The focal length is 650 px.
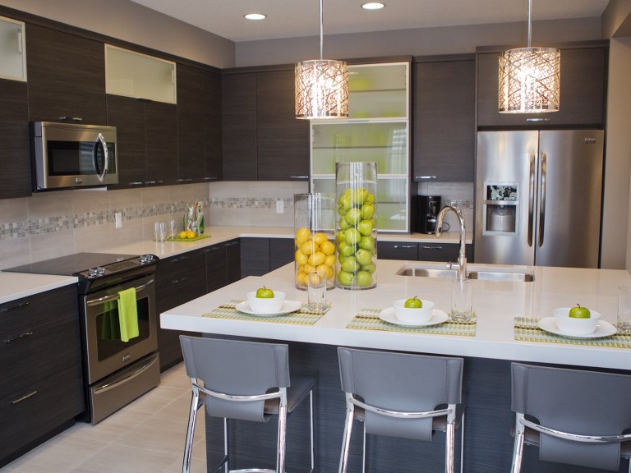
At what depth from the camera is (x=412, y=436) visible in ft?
7.41

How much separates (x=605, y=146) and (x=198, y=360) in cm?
380

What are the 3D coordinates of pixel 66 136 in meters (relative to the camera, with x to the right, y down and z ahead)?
(-1.48, -0.59, 3.85)

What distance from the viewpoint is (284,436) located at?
244 centimetres

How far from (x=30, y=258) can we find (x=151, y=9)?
7.15ft

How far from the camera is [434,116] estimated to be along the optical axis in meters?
5.39

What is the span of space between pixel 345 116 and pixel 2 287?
2012 mm

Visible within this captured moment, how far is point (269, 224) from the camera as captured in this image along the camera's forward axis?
20.7 feet

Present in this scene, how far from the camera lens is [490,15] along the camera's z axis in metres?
5.15

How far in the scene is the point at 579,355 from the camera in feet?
7.12

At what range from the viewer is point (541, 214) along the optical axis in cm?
498

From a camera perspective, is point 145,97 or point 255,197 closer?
point 145,97

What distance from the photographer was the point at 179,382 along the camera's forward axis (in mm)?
4492

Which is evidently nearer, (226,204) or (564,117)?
(564,117)

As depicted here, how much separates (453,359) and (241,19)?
3.95 metres

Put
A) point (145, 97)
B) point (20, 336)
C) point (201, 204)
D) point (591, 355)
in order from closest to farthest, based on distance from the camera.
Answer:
point (591, 355) → point (20, 336) → point (145, 97) → point (201, 204)

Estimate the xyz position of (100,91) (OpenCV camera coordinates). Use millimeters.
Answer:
(-1418, -957, 4277)

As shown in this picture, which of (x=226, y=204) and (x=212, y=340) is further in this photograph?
(x=226, y=204)

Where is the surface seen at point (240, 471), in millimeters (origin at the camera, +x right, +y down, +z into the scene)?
(-328, 1028, 2827)

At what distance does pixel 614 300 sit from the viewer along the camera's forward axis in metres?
2.87

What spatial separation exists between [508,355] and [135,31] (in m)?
3.86

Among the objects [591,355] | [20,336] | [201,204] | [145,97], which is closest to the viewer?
[591,355]

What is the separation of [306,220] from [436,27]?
3.26 meters
